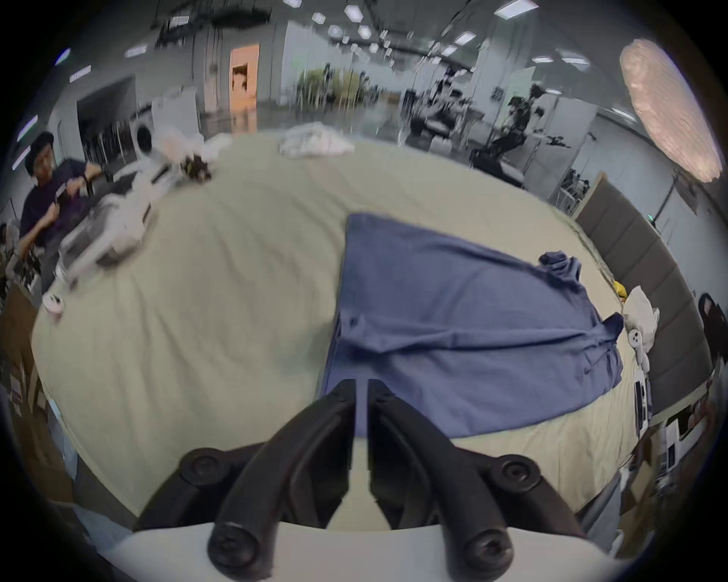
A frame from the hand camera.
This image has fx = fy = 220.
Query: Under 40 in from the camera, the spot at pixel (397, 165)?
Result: Yes.
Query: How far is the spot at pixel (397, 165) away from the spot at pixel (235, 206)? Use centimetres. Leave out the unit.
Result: 46.0
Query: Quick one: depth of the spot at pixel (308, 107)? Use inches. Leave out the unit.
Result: 152.2
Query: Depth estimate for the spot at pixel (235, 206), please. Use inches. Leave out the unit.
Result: 12.9
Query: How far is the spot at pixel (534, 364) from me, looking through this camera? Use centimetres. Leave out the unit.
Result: 23.0
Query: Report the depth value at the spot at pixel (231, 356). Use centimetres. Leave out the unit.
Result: 18.1
